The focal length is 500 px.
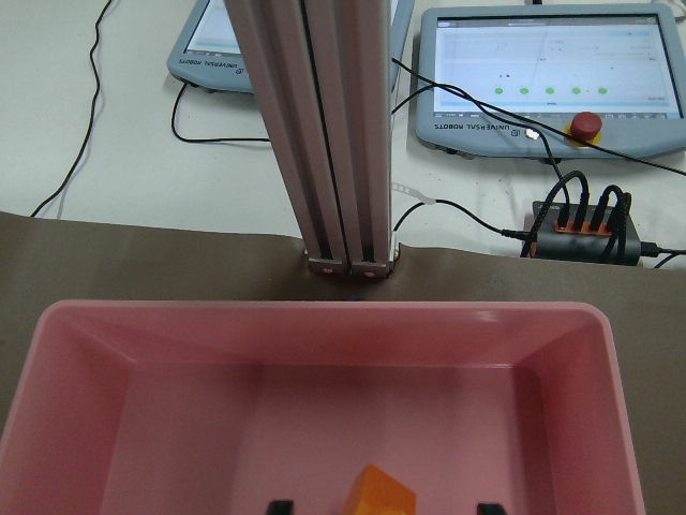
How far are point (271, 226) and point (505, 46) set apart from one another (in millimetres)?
355

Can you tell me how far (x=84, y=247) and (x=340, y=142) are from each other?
294 millimetres

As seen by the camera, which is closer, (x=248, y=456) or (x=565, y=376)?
(x=565, y=376)

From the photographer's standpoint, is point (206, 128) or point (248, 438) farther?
point (206, 128)

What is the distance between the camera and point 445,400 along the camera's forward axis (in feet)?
1.135

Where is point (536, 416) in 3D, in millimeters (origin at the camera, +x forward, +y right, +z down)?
(336, 130, 109)

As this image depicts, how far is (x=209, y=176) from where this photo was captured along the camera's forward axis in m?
0.591

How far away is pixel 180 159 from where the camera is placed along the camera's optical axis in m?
0.607

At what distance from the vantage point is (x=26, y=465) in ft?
0.899

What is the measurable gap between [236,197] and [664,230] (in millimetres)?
457

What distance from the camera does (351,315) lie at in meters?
0.286

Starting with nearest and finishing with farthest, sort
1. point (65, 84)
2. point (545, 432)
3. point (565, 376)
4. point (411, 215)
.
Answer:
point (565, 376), point (545, 432), point (411, 215), point (65, 84)

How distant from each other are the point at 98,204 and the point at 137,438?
0.335 meters

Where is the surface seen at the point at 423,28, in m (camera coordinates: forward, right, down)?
(0.625, 0.100, -0.287)

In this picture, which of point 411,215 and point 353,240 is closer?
point 353,240

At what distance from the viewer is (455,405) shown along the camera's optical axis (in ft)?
1.128

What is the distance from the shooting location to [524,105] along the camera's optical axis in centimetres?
55.4

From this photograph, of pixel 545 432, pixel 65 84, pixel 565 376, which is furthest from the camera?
pixel 65 84

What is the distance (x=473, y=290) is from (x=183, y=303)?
8.40 inches

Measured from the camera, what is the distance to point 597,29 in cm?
59.4

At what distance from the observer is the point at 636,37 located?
58.3 centimetres

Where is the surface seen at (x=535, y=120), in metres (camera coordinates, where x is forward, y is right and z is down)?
(0.540, 0.208, -0.147)

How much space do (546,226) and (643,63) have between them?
252mm
